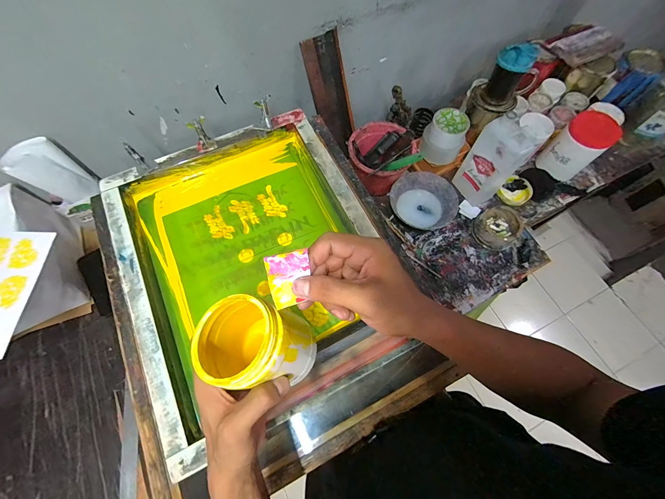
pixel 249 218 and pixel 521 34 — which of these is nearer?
pixel 249 218

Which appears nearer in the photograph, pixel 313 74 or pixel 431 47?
pixel 313 74

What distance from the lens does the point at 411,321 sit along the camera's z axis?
0.777 feet

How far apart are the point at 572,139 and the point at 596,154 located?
0.058 m

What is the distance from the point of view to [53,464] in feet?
1.731

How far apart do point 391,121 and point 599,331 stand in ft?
5.114

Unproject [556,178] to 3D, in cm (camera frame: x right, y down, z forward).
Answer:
(58.8, -18.5, 73.7)

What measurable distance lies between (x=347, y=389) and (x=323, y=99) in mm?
619

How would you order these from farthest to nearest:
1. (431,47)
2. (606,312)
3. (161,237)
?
(606,312) → (431,47) → (161,237)

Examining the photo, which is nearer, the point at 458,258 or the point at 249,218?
the point at 249,218

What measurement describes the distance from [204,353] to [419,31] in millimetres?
929

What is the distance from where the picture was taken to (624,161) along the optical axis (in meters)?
0.777

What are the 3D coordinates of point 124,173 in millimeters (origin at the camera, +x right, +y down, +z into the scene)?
(-386, -141, 521)

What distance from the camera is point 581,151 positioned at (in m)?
0.650

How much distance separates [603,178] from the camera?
30.03 inches

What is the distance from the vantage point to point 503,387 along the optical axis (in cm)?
31.2

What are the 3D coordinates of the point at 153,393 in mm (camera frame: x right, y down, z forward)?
(-249, 201, 392)

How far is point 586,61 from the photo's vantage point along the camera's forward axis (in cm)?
70.0

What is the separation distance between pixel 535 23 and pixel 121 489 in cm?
154.9

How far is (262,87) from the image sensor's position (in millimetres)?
647

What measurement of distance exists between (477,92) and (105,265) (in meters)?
0.882

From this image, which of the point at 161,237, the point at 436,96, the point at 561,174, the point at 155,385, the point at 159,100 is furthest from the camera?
the point at 436,96

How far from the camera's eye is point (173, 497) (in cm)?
38.7
